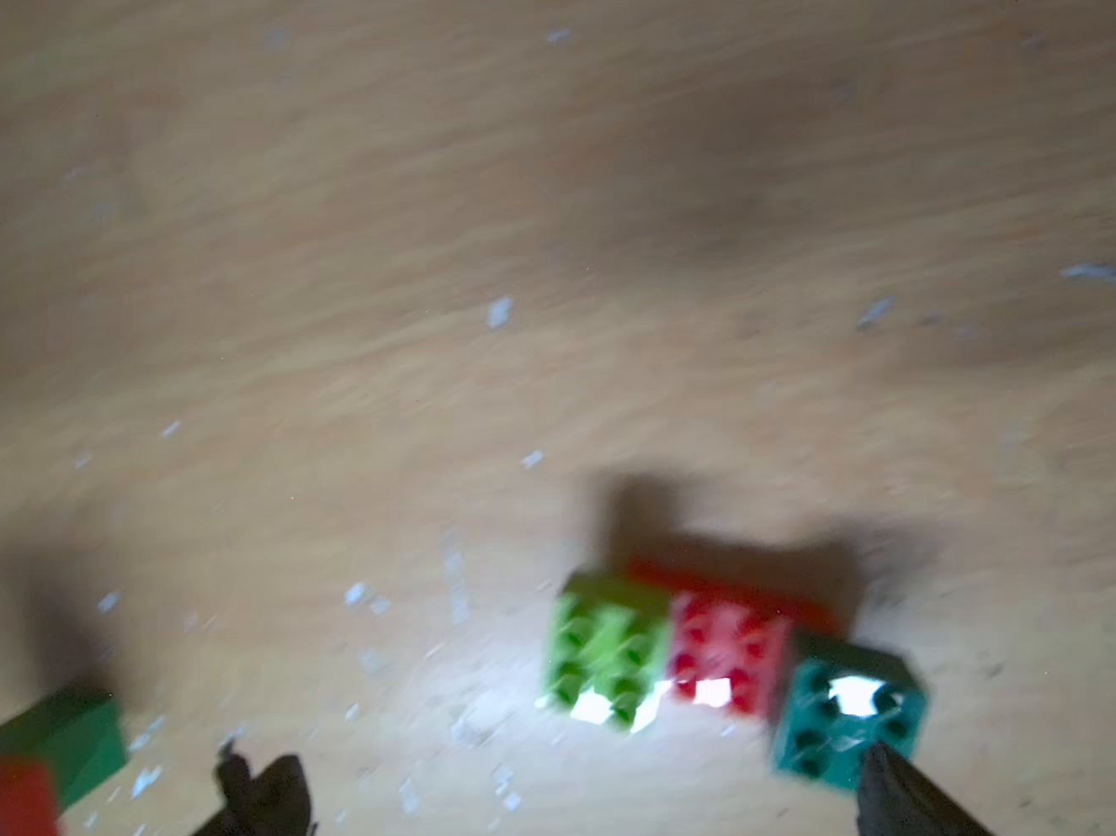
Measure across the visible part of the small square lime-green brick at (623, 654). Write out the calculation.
Physical span ~ 3.0 cm
Edge pixels: (551, 642), (666, 662)
Apparent span = sqrt((666 - 551)**2 + (662 - 642)**2) = 117 px
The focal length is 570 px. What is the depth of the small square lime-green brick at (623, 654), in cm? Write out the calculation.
Distance from the camera = focal length * physical span / apparent span = 570 * 3.0 / 117 = 14.6 cm
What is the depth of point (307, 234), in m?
0.187
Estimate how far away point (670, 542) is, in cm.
18.0
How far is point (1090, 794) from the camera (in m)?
0.167
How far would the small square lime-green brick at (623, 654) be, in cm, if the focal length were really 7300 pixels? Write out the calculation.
Distance from the camera = focal length * physical span / apparent span = 7300 * 3.0 / 117 = 187.2 cm
